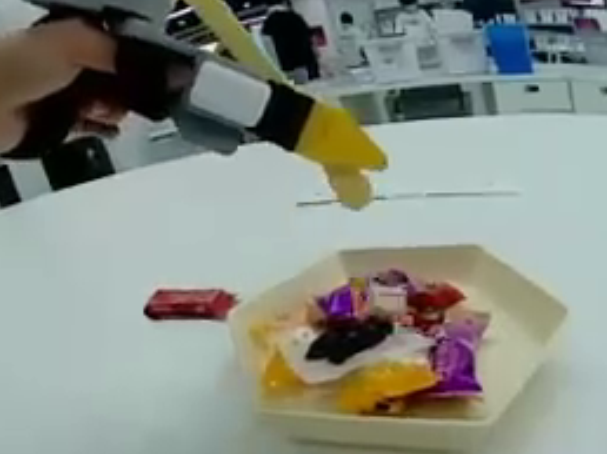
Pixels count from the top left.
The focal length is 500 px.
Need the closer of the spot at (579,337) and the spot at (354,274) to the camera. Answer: The closer one is the spot at (579,337).
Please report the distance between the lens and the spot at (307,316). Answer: 320 mm, roughly.
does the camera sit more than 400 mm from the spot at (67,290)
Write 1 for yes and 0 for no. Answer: 1
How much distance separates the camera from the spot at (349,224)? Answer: Estimated at 551 mm.
